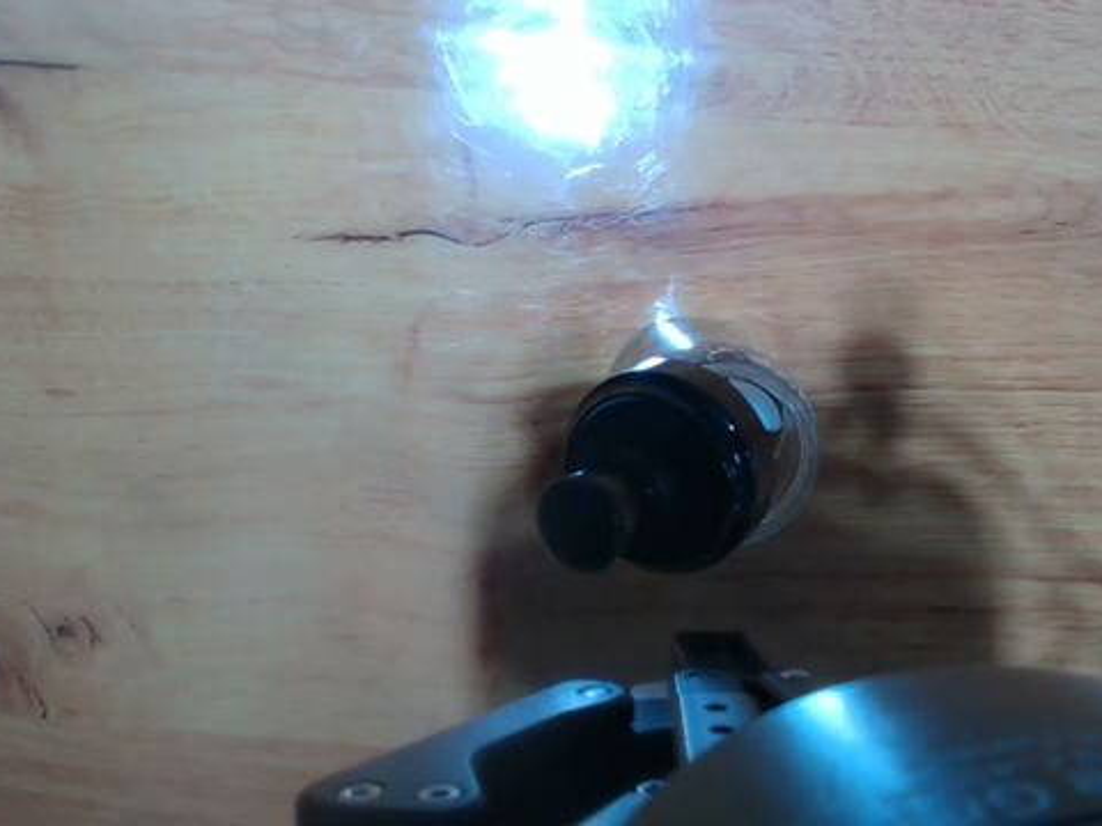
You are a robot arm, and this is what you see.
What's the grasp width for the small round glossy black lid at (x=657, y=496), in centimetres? about 6.2 cm
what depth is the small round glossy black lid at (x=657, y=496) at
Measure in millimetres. about 292 mm
